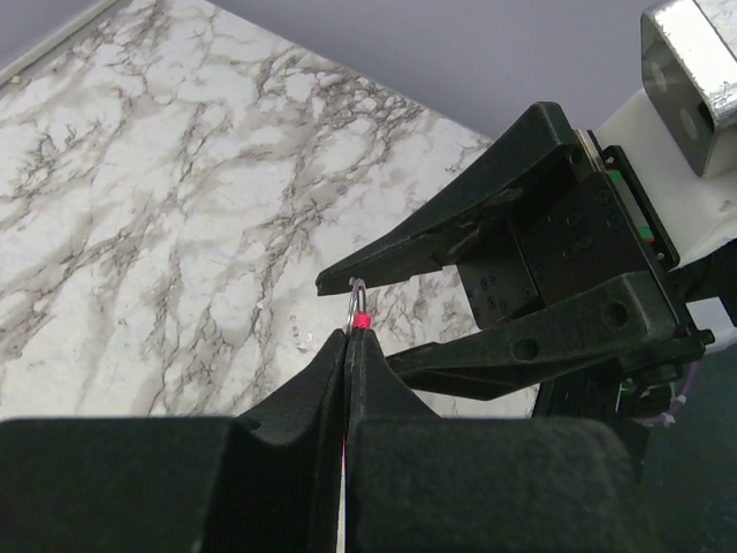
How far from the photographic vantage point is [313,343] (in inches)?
18.45

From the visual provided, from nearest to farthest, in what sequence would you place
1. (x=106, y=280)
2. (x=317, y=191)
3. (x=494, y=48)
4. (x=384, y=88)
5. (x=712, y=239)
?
(x=712, y=239) < (x=106, y=280) < (x=317, y=191) < (x=494, y=48) < (x=384, y=88)

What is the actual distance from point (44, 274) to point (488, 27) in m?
0.588

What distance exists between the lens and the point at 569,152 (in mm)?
168

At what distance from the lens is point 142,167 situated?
0.520 m

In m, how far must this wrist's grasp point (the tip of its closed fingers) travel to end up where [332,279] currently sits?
0.058

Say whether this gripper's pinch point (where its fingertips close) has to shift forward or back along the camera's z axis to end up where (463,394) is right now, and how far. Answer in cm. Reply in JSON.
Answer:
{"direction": "forward", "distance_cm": 5.9}

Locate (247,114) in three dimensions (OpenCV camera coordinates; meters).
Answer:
(-0.163, -0.217, 0.582)

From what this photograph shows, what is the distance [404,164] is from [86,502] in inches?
23.36

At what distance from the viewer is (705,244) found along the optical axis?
0.146 meters

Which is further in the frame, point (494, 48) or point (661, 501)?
point (494, 48)

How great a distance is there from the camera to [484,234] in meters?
0.209

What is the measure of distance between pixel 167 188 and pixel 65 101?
17.6cm

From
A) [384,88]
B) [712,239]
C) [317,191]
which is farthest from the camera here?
[384,88]

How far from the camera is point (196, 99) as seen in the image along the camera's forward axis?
0.576m

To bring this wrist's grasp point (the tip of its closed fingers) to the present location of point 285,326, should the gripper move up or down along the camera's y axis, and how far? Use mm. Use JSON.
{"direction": "down", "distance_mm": 27}

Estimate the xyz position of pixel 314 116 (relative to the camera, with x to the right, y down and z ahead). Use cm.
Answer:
(-7.7, -22.1, 60.1)

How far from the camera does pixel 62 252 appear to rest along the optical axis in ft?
1.508

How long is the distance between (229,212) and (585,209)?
431 millimetres

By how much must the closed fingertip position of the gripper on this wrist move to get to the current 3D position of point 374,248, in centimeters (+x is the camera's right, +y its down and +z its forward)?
(0.8, -3.3, 4.8)

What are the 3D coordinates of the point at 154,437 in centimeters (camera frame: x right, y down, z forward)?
(-1.6, 1.1, 3.3)

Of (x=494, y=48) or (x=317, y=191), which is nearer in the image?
(x=317, y=191)

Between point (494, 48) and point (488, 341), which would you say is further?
point (494, 48)

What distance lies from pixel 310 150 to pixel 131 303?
279 mm

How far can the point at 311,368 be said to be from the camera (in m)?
0.106

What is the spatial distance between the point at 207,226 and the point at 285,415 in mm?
465

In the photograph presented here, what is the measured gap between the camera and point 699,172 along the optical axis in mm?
139
